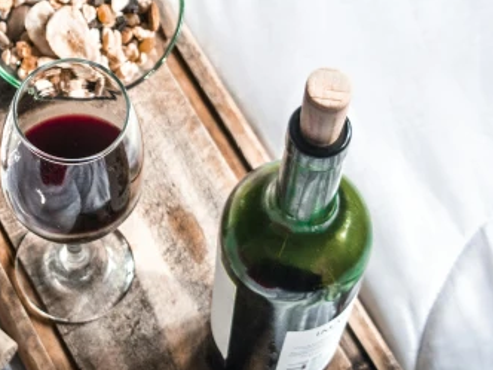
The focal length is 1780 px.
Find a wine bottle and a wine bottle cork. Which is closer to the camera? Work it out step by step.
Wine bottle: at (290, 256), depth ≈ 95.6 cm
Wine bottle cork: at (324, 106), depth ≈ 85.5 cm
Compare the depths: 85.5 < 95.6
Closer: wine bottle cork
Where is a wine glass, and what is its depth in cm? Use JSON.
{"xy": [72, 186], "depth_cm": 98.6}
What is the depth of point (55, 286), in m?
1.116
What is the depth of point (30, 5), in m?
1.186
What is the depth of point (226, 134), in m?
1.163
